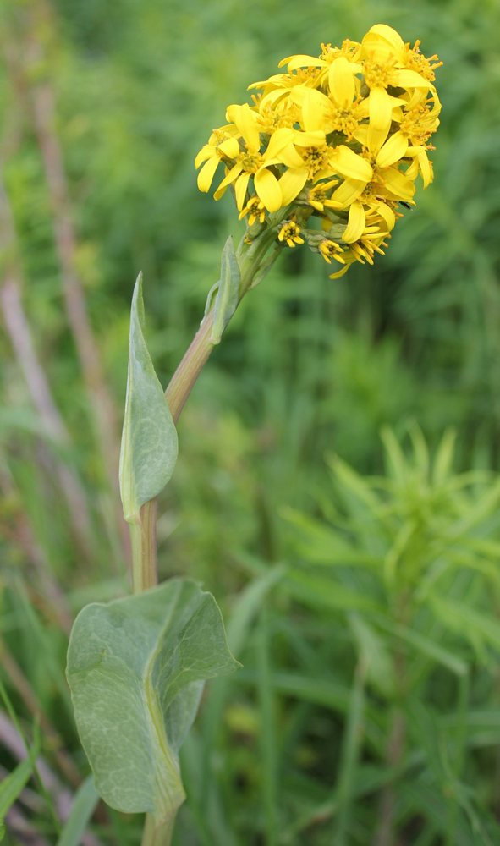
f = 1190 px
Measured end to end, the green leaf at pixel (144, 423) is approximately 60mm.
